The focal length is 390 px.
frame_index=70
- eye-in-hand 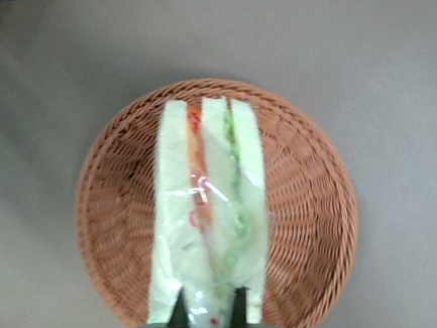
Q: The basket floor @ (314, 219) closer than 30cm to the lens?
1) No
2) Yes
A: 1
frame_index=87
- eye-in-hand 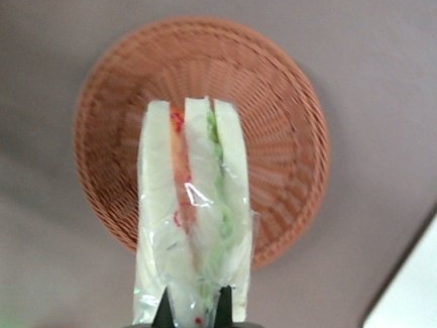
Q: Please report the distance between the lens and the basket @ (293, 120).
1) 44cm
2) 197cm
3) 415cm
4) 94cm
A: 1
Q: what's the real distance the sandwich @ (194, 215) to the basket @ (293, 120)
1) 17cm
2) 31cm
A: 2
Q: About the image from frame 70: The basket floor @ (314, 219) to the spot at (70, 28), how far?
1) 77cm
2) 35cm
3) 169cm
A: 2
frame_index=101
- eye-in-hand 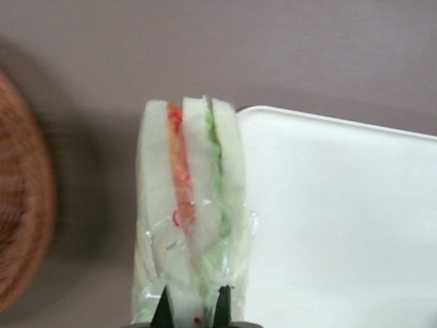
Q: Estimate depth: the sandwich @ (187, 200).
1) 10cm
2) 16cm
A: 2
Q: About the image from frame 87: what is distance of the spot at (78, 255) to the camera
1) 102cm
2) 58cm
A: 2
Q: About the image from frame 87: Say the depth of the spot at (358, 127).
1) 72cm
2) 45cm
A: 2
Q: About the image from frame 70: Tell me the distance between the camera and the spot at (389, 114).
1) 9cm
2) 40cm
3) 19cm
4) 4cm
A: 2
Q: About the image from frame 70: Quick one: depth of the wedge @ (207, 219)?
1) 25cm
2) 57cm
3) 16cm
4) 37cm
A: 3
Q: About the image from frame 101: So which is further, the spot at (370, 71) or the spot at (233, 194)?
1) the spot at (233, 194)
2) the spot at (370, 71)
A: 2
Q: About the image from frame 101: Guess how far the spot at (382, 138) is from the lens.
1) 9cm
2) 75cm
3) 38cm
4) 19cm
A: 3
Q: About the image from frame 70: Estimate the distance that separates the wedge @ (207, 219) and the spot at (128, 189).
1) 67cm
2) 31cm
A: 2
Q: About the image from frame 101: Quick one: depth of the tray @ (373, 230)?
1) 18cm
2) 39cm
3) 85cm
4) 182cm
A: 2
